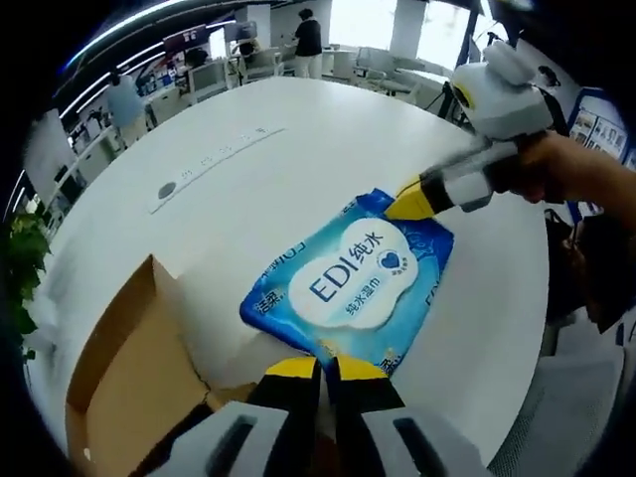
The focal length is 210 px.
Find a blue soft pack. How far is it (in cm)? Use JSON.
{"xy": [350, 292], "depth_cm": 14.4}
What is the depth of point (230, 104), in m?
0.47
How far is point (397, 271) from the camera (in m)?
0.15
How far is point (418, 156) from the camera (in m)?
0.32
